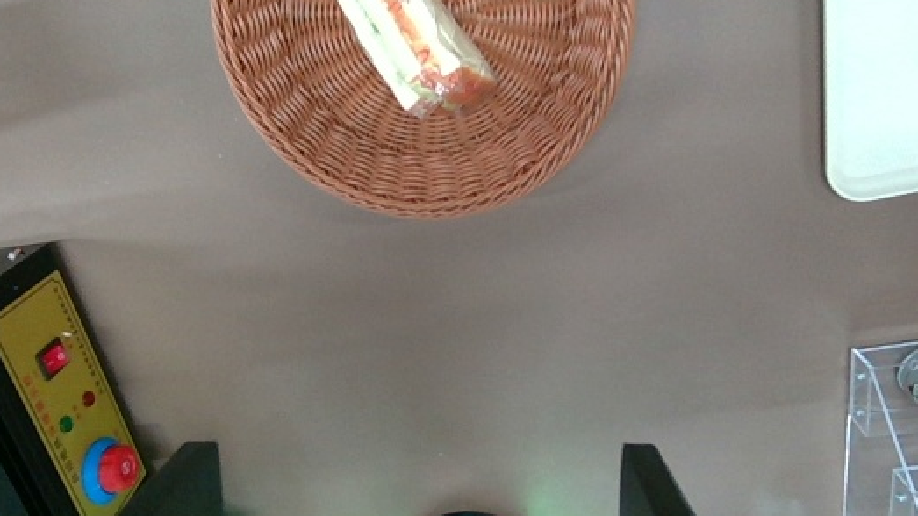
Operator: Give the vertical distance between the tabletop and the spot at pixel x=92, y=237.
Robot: ~0.000 m.
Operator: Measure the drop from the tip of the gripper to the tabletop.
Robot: ~0.417 m.
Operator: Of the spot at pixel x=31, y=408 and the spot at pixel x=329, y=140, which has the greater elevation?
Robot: The spot at pixel x=31, y=408.
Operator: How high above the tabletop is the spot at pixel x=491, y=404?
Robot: ~0.000 m.
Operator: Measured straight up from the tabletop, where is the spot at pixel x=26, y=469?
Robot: ~0.121 m.
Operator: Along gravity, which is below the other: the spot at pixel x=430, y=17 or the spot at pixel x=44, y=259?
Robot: The spot at pixel x=44, y=259.
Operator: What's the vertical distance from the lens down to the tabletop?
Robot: ~0.547 m.
